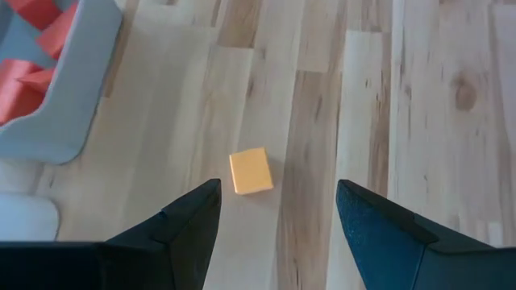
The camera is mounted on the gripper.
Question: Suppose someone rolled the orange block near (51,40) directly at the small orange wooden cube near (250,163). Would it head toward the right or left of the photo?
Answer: right

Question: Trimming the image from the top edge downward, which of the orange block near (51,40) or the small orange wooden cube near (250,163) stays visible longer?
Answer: the small orange wooden cube

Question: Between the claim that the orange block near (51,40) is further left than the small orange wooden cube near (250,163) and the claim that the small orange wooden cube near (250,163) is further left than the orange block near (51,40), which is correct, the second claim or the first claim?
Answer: the first claim

